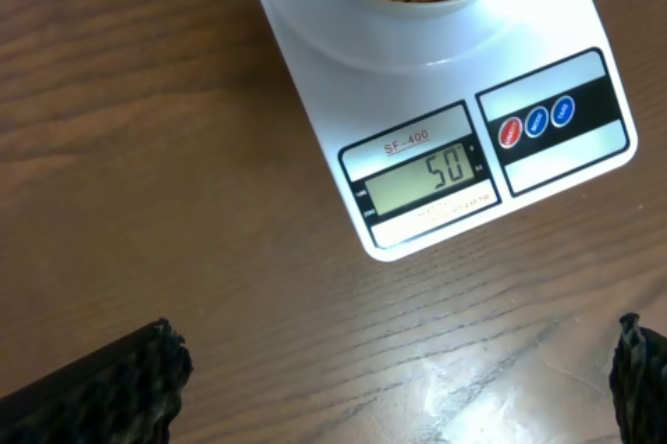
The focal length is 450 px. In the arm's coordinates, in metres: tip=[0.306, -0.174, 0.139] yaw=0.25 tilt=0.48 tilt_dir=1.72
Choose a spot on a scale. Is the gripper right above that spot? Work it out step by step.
Scale: pixel (464, 102)
Spot straight below the gripper: (384, 263)
Gap right in the picture ≈ 0.038 m
Gap up in the picture ≈ 0.082 m
Picture right, in the arm's axes = (cos(yaw), sin(yaw)) = (cos(0.25), sin(0.25)) = (0.969, 0.247)
Picture up, in the arm's axes = (-sin(yaw), cos(yaw)) = (-0.247, 0.969)
Move = gap right · picture right + gap up · picture up = 0.038 · (0.969, 0.247) + 0.082 · (-0.247, 0.969) = (0.017, 0.089) m
Target = tip + move = (0.306, -0.174) + (0.017, 0.089) = (0.323, -0.085) m
Distance to move = √(0.017² + 0.089²) = 0.091 m
Lined up (within 0.02 m)? 0.091 ≥ 0.02, so no
